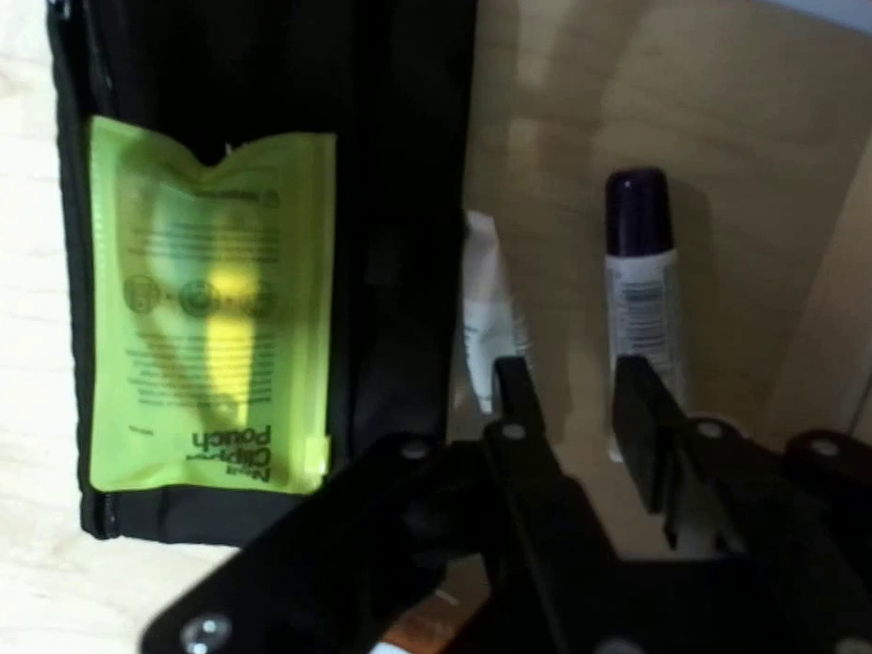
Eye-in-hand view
Query: A person facing the same way as the camera: which side of the yellow-green pouch at <213, 317> is the dark purple cap at <638, 215> on for them, right or left?
A) left
B) right
Result: B
Query: Swinging the camera right or left would put the pulled-out wooden drawer at <864, 249> closer to the centre of view. Which is it?
A) right
B) left
Result: A
Query: If you numbered the small white tube at <487, 299> and the yellow-green pouch at <213, 317> from right to left, which would get number 1: the yellow-green pouch at <213, 317> or the small white tube at <487, 299>?
A) the yellow-green pouch
B) the small white tube
Result: B
Query: Would shoving the dark purple cap at <638, 215> leftward bring it closer to the middle of the picture?
A) yes
B) no
Result: A
